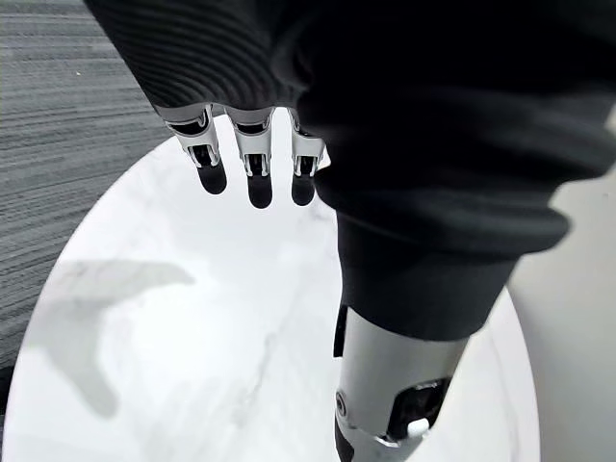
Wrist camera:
Prompt: Does the spot at pixel [188, 280] fall at a range of less than 20 centimetres from the camera? True or false?
Response: False.

Prompt: Compute the depth of the spot at pixel [84, 93] in camera coordinates. (in cm)
Response: 72.7 centimetres.

Prompt: What's the distance to the spot at pixel [239, 402] from the camera position (cm)?
Response: 27.3 centimetres.

